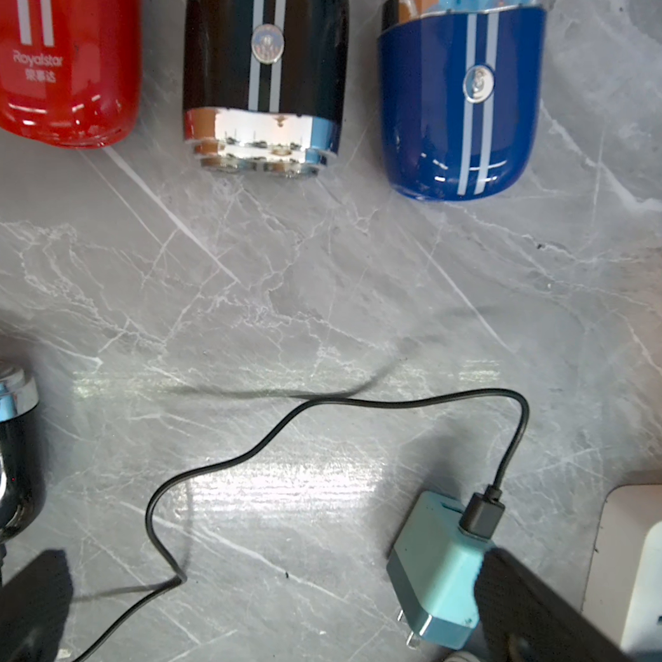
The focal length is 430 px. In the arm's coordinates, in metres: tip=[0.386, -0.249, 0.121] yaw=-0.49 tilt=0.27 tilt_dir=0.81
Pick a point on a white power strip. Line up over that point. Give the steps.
White power strip: at (661, 539)
Going straight down, the gripper lands at: (260, 399)
Offset right in the picture ≈ 0.181 m
Offset up in the picture ≈ -0.060 m
Picture right, in the arm's axes = (cos(yaw), sin(yaw)) = (cos(-0.49), sin(-0.49)) = (0.882, -0.471)
Picture up, in the arm's axes = (-sin(yaw), cos(yaw)) = (0.471, 0.882)
Move = offset right * picture right + offset up * picture up = 0.181 * (0.882, -0.471) + (-0.060) * (0.471, 0.882) = (0.131, -0.138) m
Target = tip + move = (0.386, -0.249) + (0.131, -0.138) = (0.517, -0.387) m
Length of the move = sqrt(0.131^2 + (-0.138)^2) = 0.190 m
Lined up before the move (within 0.02 m)? 0.190 >= 0.02, so no
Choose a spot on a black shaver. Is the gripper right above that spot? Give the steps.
Black shaver: at (267, 15)
Going straight down, the gripper lands at: (260, 399)
Offset right in the picture ≈ 0.002 m
Offset up in the picture ≈ 0.132 m
Picture right, in the arm's axes = (cos(yaw), sin(yaw)) = (cos(-0.49), sin(-0.49)) = (0.882, -0.471)
Picture up, in the arm's axes = (-sin(yaw), cos(yaw)) = (0.471, 0.882)
Move = offset right * picture right + offset up * picture up = 0.002 * (0.882, -0.471) + 0.132 * (0.471, 0.882) = (0.064, 0.115) m
Target = tip + move = (0.386, -0.249) + (0.064, 0.115) = (0.450, -0.134) m
Length of the move = sqrt(0.064^2 + 0.115^2) = 0.132 m
Lined up (within 0.02 m)? 0.132 >= 0.02, so no
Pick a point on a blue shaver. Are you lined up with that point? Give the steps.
Blue shaver: at (462, 39)
Going straight down, the gripper lands at: (260, 399)
Offset right in the picture ≈ 0.066 m
Offset up in the picture ≈ 0.126 m
Picture right, in the arm's axes = (cos(yaw), sin(yaw)) = (cos(-0.49), sin(-0.49)) = (0.882, -0.471)
Picture up, in the arm's axes = (-sin(yaw), cos(yaw)) = (0.471, 0.882)
Move = offset right * picture right + offset up * picture up = 0.066 * (0.882, -0.471) + 0.126 * (0.471, 0.882) = (0.118, 0.080) m
Target = tip + move = (0.386, -0.249) + (0.118, 0.080) = (0.504, -0.169) m
Length of the move = sqrt(0.118^2 + 0.080^2) = 0.143 m
Lined up (within 0.02 m)? 0.143 >= 0.02, so no
